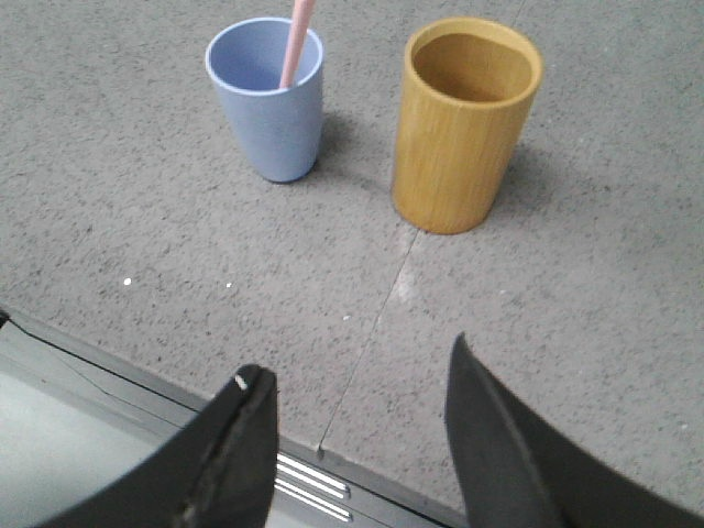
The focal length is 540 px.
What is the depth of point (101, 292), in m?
0.390
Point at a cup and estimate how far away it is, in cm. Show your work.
Pixel: (275, 121)
Endpoints: (219, 100), (321, 100)
Size in the image = 321 - 219 = 102 px
Physical size: about 6.9 cm
Distance = focal length * physical size / size in the image = 540 * 6.9 / 102 = 36.5 cm
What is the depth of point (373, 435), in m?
0.336
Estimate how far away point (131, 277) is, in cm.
39.6
